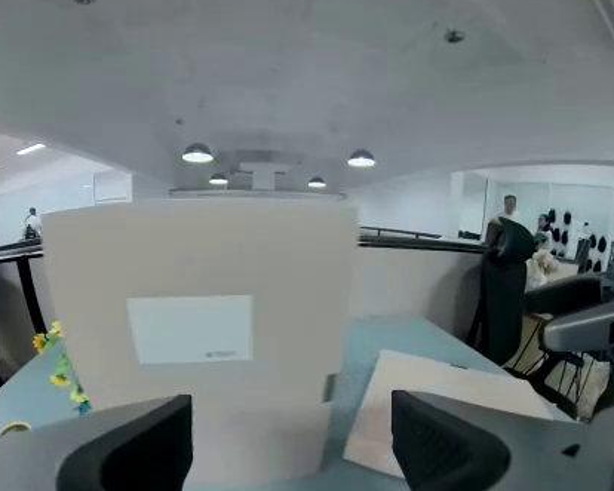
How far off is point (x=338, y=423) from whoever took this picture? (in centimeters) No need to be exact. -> ~28 centimeters.
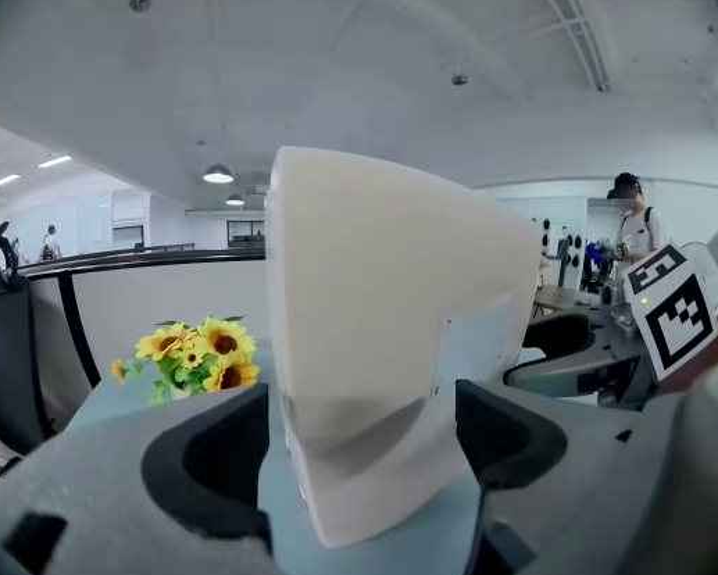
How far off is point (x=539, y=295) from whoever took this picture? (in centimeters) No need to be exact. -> ~126 centimeters.
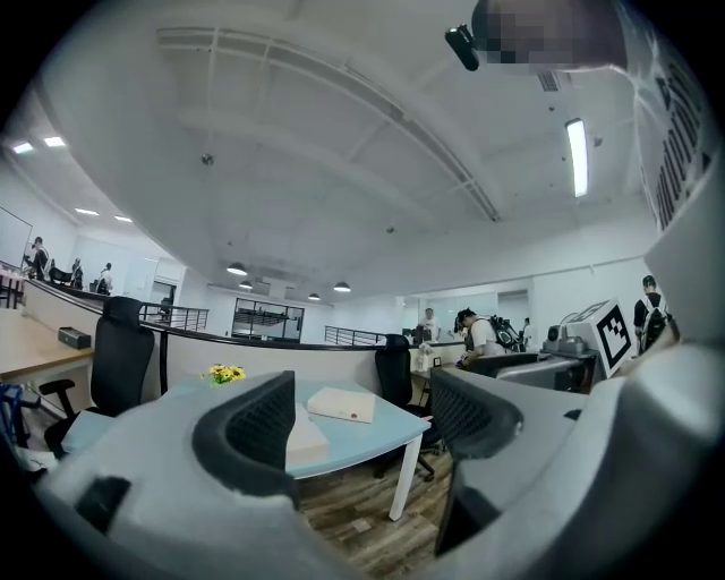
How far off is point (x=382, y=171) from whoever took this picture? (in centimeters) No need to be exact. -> ~251 centimeters.
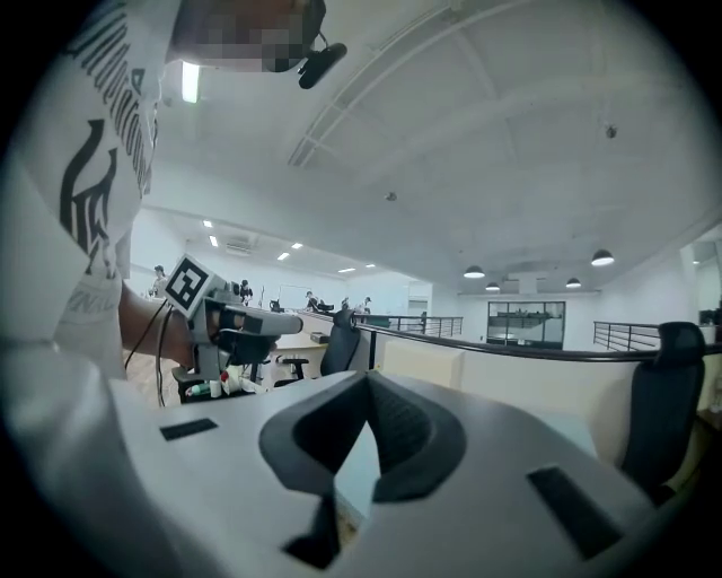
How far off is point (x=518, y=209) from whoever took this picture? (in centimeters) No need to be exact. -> ~288 centimeters.
